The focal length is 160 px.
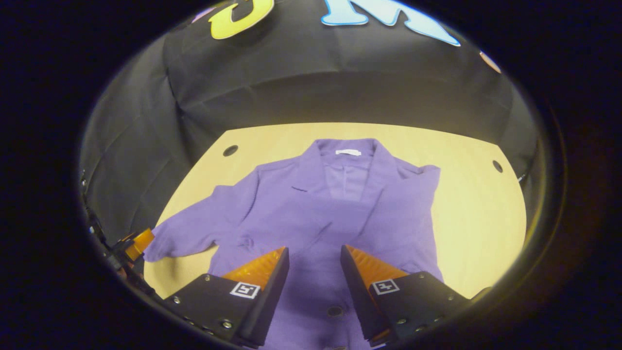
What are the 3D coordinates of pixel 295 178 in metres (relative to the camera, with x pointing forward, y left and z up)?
(0.313, 0.032, 0.002)

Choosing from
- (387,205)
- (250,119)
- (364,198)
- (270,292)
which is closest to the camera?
(270,292)

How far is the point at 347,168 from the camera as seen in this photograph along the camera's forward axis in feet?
1.029

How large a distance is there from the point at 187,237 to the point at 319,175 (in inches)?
12.58

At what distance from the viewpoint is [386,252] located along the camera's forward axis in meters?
0.170

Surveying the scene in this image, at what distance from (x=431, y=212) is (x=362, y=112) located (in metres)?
0.347

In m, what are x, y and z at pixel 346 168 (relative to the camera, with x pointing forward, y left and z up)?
(0.314, -0.071, 0.023)

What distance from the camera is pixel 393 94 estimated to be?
1.049ft

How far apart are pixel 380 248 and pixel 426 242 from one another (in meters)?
0.084

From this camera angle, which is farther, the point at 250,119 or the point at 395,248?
the point at 250,119

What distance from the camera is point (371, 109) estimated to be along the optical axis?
383mm

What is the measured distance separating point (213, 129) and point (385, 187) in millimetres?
713

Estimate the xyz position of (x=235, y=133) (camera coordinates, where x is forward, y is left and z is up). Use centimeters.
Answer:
(49.8, 27.5, 18.4)

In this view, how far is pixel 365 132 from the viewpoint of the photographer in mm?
396

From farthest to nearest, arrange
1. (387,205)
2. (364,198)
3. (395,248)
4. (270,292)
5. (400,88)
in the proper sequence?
(400,88) → (364,198) → (387,205) → (395,248) → (270,292)

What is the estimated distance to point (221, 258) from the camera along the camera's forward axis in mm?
204

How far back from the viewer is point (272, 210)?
0.253m

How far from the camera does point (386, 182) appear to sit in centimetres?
25.2

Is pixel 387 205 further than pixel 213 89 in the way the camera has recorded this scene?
No

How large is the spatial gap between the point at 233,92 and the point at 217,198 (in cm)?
40.5

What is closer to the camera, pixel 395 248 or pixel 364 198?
pixel 395 248

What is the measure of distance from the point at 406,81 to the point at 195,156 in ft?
3.171

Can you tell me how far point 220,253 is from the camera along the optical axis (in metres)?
0.212
